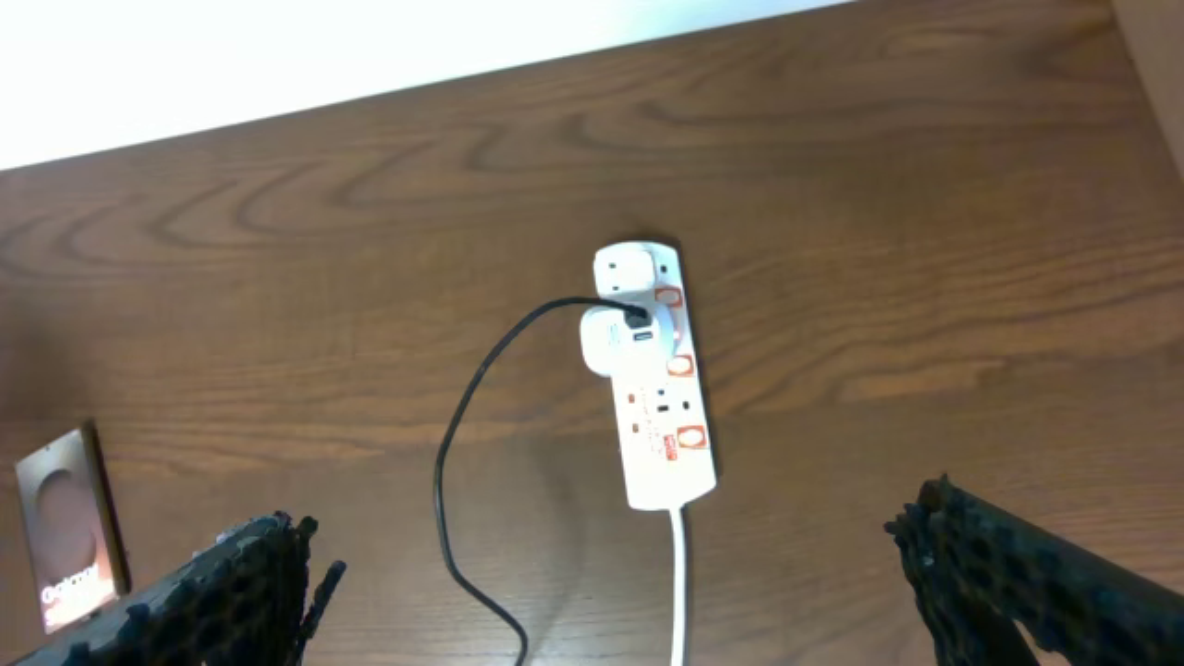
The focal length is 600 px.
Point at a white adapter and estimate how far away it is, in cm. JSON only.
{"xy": [639, 352], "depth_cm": 43.0}
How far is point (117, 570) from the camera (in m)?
0.51
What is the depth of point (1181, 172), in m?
0.46
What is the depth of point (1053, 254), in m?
0.46
